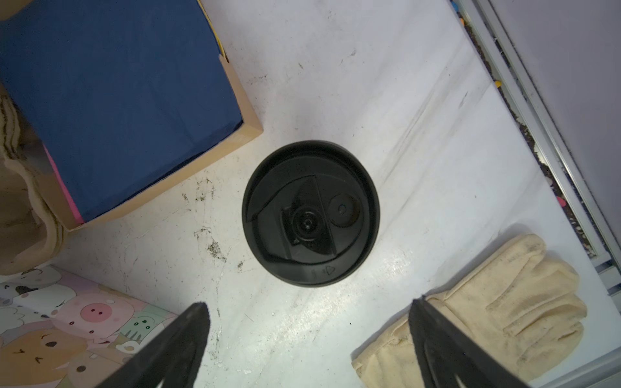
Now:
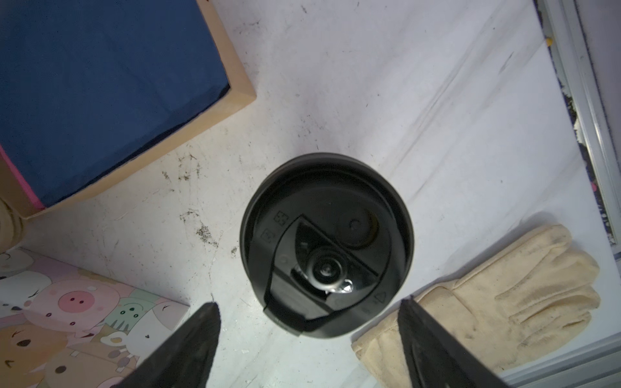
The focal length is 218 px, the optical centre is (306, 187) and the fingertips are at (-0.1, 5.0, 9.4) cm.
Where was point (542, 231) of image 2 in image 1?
[518, 240]
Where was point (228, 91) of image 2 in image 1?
[241, 125]
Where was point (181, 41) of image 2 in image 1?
[207, 90]
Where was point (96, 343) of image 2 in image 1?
[112, 349]
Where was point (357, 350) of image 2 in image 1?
[357, 367]
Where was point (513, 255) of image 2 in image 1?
[495, 263]
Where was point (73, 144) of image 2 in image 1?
[115, 169]
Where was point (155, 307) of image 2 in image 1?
[165, 321]
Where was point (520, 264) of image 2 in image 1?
[503, 273]
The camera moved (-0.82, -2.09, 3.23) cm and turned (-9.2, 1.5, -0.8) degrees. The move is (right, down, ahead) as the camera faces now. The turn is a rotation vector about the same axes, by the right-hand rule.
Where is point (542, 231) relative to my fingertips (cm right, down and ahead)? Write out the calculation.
Same point in image 1: (518, 240)
Lens distortion: small
With the camera's turn undone = (518, 240) rotated by (9.2, -1.5, 0.8) degrees = (501, 206)
Disparity in x = 501 − 542 = -41 px
Pixels from centre = 501 − 306 = 195 px
Depth = (focal length × move right − pixels from centre × move ahead) ÷ disparity = (218 × (-0.82) − 195 × 3.23) ÷ (-41) = (-178.76 − 629.85) ÷ (-41) = -808.61 ÷ (-41) = 19.7 cm
Right of the camera ≈ 21.3 cm
Down from the camera ≈ 3.7 cm
Offset = (right, down, depth) − fingertips = (21.3, 3.7, 19.7) − (-0.1, 5.0, 9.4) = (21.4, -1.3, 10.3) cm
Between the fingers? no
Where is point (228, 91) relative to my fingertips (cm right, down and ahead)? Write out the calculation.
Same point in image 1: (241, 125)
Lens distortion: small
With the camera's turn undone = (241, 125) rotated by (9.2, -1.5, 0.8) degrees = (232, 83)
Disparity in y = 83 − 91 = -8 px, too small to triangulate
Depth ≈ 14.5 cm
Right of the camera ≈ -5.2 cm
Down from the camera ≈ -6.0 cm
Offset = (right, down, depth) − fingertips = (-5.2, -6.0, 14.5) − (-0.1, 5.0, 9.4) = (-5.1, -11.0, 5.1) cm
Between the fingers? no
